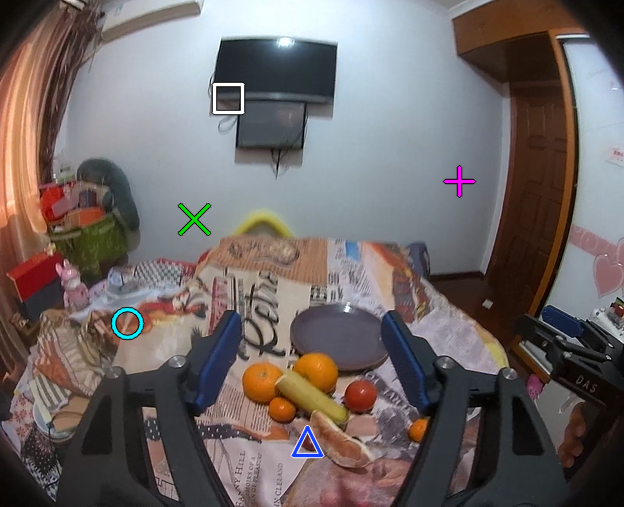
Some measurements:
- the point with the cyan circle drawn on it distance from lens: 0.4 m
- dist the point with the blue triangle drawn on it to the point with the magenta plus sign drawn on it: 2.0 m
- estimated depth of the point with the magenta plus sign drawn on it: 1.6 m
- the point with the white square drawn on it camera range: 1.1 m
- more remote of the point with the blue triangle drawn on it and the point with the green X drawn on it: the point with the green X drawn on it
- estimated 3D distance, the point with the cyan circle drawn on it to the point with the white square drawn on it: 1.3 m
